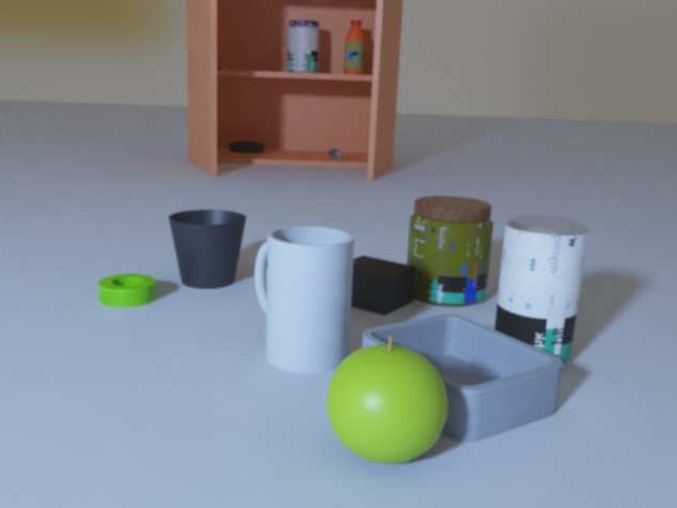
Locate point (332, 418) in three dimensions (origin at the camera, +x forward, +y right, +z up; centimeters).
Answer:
(41.5, -0.4, -10.0)

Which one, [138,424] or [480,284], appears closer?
[138,424]

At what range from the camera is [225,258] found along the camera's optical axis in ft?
2.449

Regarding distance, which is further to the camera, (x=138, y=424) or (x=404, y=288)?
(x=404, y=288)

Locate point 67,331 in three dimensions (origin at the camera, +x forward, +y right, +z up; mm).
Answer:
(611, -247, -71)

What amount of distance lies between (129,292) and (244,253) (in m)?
0.249

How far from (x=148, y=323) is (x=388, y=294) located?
0.782ft

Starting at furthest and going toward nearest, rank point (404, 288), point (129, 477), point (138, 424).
point (404, 288), point (138, 424), point (129, 477)

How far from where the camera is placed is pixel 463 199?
760 millimetres

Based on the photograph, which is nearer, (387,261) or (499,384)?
(499,384)

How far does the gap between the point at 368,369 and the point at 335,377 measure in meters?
0.026

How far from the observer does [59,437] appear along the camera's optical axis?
17.15 inches

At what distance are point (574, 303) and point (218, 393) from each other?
30.0 centimetres

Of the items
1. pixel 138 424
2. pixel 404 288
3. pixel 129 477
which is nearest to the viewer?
pixel 129 477

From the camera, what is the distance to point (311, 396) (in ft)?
1.675

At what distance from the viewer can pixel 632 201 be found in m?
1.470

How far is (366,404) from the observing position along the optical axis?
39.6cm

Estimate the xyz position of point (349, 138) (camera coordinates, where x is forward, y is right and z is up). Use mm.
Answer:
(2076, 34, 354)

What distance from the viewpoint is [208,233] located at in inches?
28.53

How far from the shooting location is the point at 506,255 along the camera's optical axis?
1.896ft

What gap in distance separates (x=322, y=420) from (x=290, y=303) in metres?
0.103

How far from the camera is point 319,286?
1.745ft

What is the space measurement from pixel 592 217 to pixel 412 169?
0.653 metres
